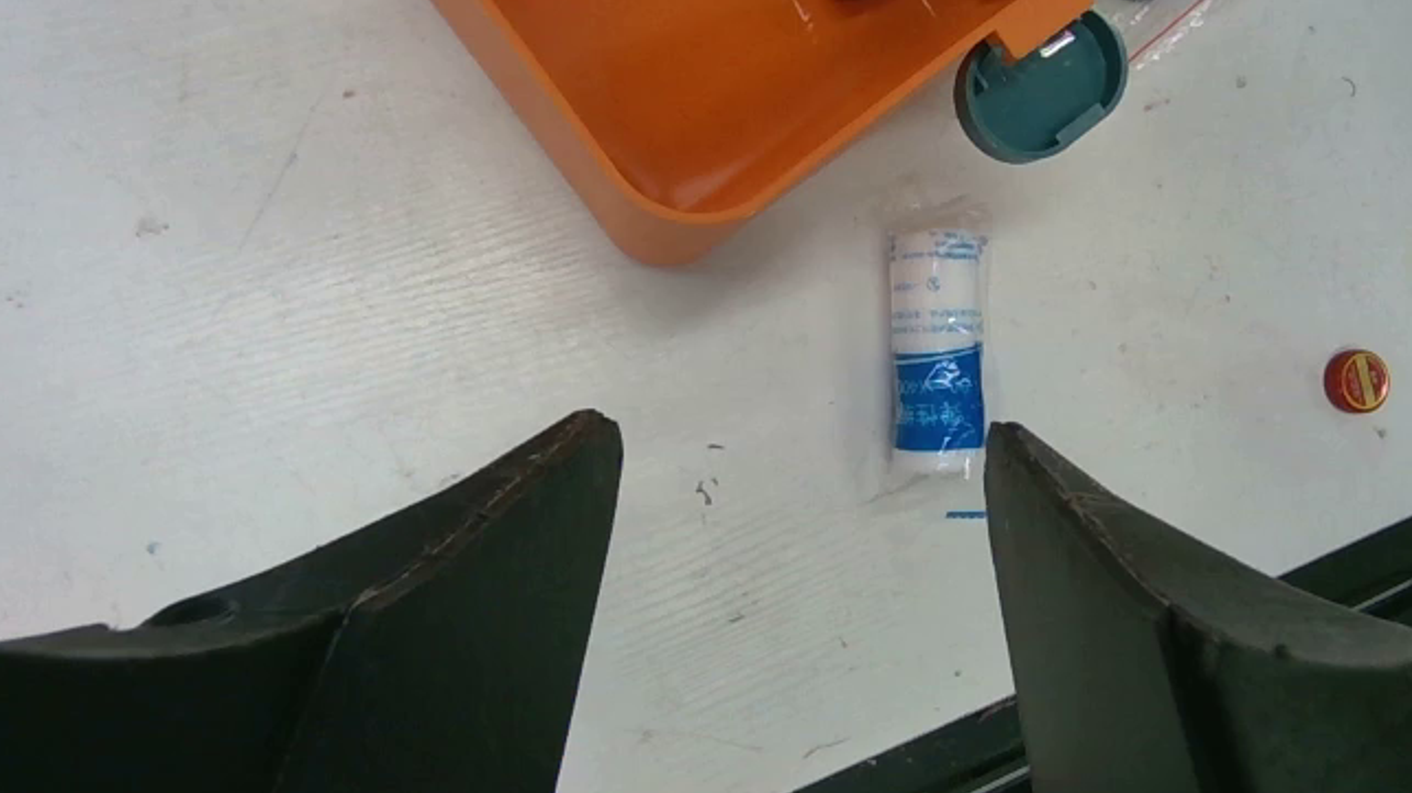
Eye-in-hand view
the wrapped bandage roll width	33 mm.
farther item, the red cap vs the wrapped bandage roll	The red cap.
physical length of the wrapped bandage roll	87 mm.
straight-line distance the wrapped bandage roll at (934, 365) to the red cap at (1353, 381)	188 mm.
